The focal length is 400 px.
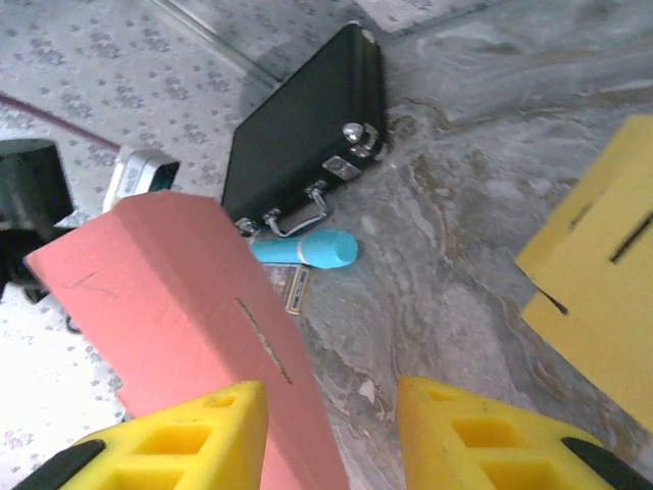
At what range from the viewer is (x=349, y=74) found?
1.553ft

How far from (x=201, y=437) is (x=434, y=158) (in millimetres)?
390

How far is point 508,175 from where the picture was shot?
34.3cm

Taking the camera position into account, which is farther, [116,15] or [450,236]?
[116,15]

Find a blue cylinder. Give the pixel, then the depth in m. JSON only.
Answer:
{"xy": [306, 248], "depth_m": 0.457}

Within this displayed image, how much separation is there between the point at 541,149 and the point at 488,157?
4.7 centimetres

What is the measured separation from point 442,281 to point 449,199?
8.2cm

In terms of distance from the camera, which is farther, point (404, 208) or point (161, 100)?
point (161, 100)

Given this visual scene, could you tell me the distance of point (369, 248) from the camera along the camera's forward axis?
1.447 feet

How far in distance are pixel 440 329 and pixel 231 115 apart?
2.182 feet

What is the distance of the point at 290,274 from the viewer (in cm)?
50.5

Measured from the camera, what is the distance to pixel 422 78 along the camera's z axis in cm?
47.5

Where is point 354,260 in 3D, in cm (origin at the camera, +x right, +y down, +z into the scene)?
(3.0, 1.7, 45.3)

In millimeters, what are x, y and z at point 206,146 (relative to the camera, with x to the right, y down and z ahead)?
(-247, -202, 810)

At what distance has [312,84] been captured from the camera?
0.533m

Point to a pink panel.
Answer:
[184, 296]

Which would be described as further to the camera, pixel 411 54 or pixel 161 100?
pixel 161 100

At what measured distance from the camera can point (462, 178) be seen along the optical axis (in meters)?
0.379

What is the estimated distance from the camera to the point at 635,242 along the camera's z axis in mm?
240
